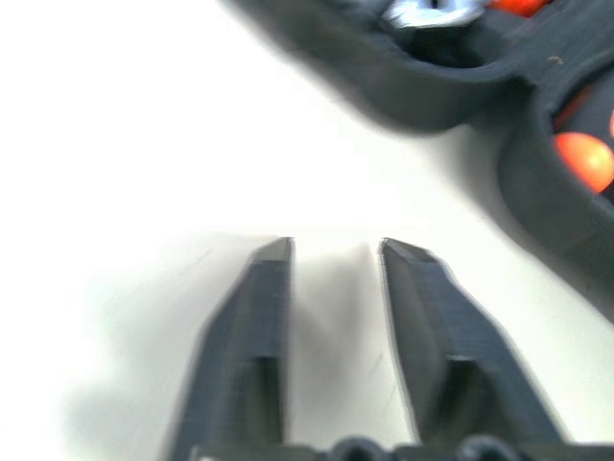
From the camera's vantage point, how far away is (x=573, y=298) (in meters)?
0.118

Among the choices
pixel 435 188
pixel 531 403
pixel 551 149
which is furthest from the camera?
pixel 435 188

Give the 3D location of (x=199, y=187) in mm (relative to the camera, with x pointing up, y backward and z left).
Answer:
(14, -119, 35)

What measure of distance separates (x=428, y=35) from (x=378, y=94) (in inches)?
0.92

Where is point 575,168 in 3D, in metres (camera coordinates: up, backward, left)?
(0.018, -0.105, -0.075)

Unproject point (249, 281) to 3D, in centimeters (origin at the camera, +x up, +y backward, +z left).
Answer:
(-1.0, -7.3, 1.1)

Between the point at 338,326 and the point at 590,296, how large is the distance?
0.082 metres

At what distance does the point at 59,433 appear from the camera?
3.43 inches

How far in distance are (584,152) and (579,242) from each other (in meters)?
0.028

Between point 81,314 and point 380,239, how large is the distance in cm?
8.7

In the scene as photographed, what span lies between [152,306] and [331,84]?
10.0cm

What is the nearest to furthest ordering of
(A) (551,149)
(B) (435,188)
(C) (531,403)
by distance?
1. (C) (531,403)
2. (A) (551,149)
3. (B) (435,188)

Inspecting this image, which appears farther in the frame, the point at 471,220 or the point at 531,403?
the point at 471,220

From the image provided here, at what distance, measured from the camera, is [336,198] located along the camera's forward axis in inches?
4.82

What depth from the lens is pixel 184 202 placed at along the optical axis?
11.7 cm

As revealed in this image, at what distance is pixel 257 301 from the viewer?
0.068 metres

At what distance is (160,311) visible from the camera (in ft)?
0.335

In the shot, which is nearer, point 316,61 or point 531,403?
point 531,403

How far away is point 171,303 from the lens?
103 millimetres

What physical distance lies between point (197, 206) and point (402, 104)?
2.91 inches

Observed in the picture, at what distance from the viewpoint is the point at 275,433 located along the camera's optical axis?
6.8cm

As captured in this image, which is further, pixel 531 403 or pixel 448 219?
pixel 448 219

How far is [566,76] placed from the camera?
114 millimetres
